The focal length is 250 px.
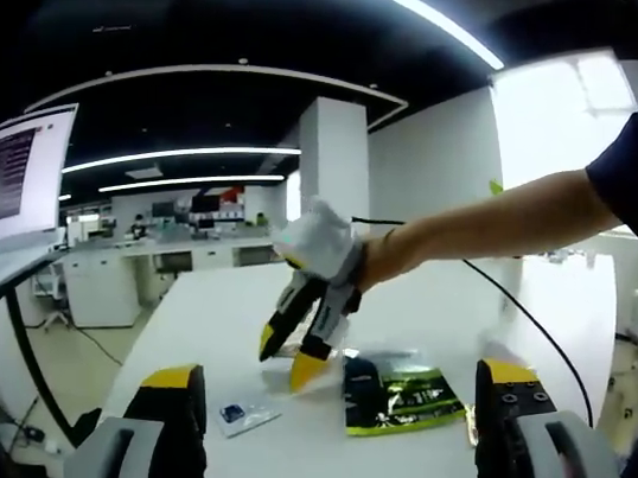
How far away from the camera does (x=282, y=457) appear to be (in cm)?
14.8

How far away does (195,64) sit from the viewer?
1929 mm

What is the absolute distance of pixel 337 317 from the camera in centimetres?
24.8

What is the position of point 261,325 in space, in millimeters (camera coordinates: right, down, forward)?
(-109, 160, 442)

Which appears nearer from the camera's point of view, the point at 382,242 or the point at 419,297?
the point at 382,242

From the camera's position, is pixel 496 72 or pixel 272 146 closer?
pixel 496 72

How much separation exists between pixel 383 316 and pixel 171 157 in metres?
5.384

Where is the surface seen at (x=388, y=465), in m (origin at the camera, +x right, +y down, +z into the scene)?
(0.051, 0.176, 0.131)

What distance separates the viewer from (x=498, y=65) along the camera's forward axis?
5.106ft

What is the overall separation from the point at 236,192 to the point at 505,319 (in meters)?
5.215

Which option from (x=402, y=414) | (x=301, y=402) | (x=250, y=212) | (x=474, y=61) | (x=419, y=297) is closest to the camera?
(x=402, y=414)

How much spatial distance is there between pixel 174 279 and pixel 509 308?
133.47 inches

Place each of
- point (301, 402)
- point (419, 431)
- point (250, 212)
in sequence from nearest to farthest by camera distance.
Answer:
point (419, 431) < point (301, 402) < point (250, 212)

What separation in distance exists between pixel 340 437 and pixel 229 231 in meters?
5.132

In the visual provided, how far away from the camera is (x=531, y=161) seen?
1714 mm

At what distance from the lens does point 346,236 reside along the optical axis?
249 millimetres

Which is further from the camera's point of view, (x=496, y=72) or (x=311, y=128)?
(x=311, y=128)

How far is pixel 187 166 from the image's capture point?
16.208 feet

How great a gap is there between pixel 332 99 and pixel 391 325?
3215 millimetres

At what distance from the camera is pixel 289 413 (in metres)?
0.208

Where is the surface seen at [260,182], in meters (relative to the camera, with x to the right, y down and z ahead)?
(-1.269, -1.227, 5.243)

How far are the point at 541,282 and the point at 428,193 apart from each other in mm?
2675

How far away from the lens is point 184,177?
194.34 inches
